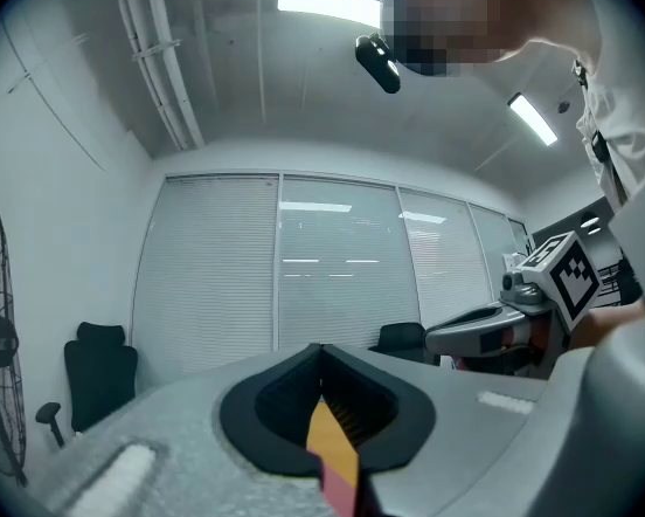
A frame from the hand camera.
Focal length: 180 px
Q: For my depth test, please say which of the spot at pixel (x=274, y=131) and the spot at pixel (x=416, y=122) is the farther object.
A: spot at pixel (x=416, y=122)
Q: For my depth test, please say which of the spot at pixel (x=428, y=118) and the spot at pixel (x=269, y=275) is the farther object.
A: spot at pixel (x=428, y=118)
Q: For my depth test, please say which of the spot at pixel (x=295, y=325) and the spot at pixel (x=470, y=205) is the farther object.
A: spot at pixel (x=470, y=205)
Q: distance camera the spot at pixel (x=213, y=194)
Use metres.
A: 1.24
